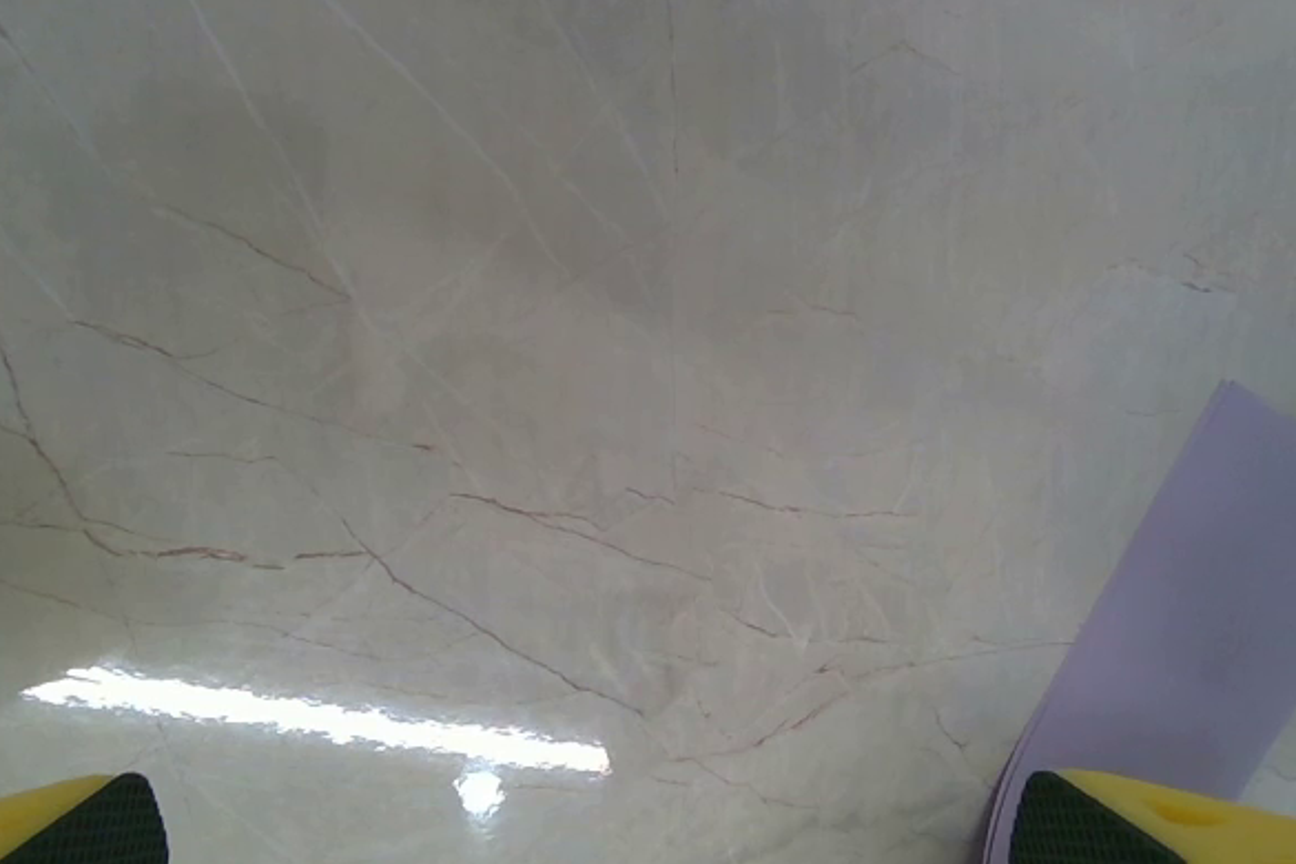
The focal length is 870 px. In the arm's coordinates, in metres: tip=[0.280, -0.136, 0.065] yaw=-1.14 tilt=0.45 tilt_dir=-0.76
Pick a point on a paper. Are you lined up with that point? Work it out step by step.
Paper: at (1188, 621)
Where the gripper would land: (453, 635)
Gap right in the picture ≈ 0.183 m
Gap up in the picture ≈ -0.032 m
Picture right, in the arm's axes = (cos(yaw), sin(yaw)) = (cos(-1.14), sin(-1.14)) = (0.418, -0.909)
Picture up, in the arm's axes = (-sin(yaw), cos(yaw)) = (0.909, 0.418)
Move = gap right × picture right + gap up × picture up = 0.183 × (0.418, -0.909) + (-0.032) × (0.909, 0.418) = (0.047, -0.180) m
Target = tip + move = (0.280, -0.136) + (0.047, -0.180) = (0.327, -0.316) m
Length of the move = √(0.047² + (-0.180)²) = 0.186 m
Lined up (within 0.02 m)? 0.186 ≥ 0.02, so no
